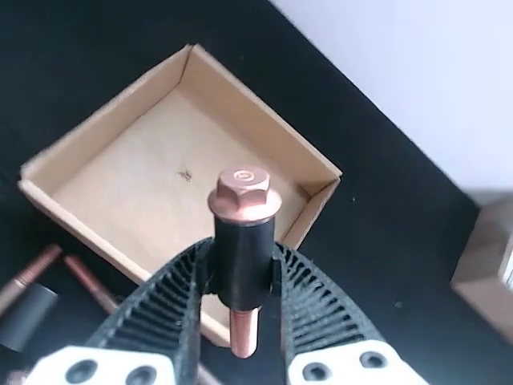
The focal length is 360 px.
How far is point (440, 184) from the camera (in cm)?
41.5
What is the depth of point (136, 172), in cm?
27.2
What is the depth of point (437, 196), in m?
0.406
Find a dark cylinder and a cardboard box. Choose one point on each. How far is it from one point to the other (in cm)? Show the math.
Dark cylinder: at (243, 248), depth ≈ 11.0 cm
Cardboard box: at (127, 180), depth ≈ 26.7 cm
Difference across the image ≈ 9.2 cm
Depth difference = 26.7 - 11.0 = 15.7 cm
Total distance = sqrt(difference across the image^2 + depth difference^2) = sqrt(9.2^2 + 15.7^2) = 18.2 cm
